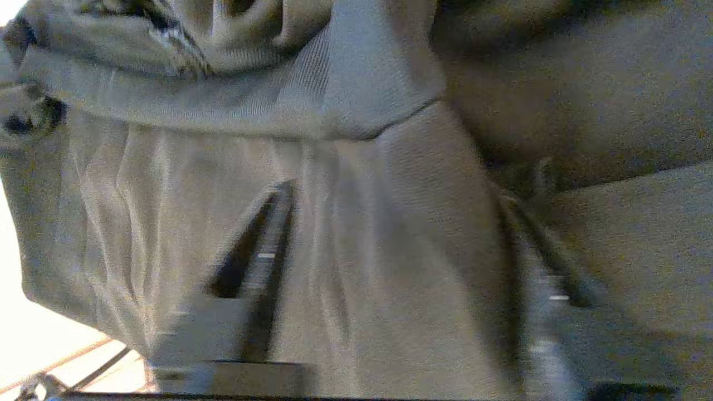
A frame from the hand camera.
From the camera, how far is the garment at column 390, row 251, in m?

0.137 m

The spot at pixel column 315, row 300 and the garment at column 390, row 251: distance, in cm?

4.8 cm

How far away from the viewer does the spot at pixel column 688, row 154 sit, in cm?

10.6 cm

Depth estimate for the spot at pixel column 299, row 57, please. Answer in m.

0.142 m

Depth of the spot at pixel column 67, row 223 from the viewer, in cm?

33.6 cm

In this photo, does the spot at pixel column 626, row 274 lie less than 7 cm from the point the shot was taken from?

Nope

